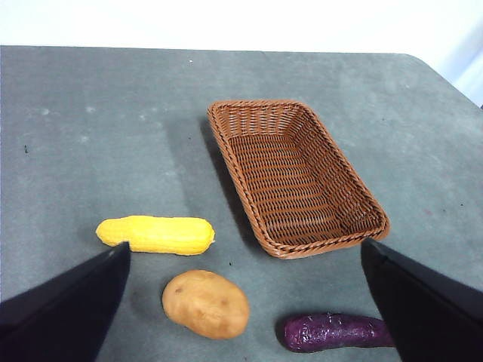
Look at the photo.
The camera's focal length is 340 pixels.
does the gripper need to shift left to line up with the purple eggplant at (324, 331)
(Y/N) N
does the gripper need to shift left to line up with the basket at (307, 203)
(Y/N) N
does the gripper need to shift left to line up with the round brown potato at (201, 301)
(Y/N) Y
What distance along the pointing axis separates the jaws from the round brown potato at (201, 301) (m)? 0.164 m
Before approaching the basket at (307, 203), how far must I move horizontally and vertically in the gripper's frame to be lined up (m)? 0.095 m to the right; 0.149 m down
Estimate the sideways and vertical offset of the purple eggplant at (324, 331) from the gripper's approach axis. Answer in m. 0.084 m to the right; 0.210 m down
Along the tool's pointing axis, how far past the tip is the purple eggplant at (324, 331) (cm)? 17.6 cm
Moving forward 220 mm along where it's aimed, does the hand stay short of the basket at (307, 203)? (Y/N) Y
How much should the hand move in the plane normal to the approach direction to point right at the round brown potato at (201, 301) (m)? 0.045 m to the left; 0.160 m down
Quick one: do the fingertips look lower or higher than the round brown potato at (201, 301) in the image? higher
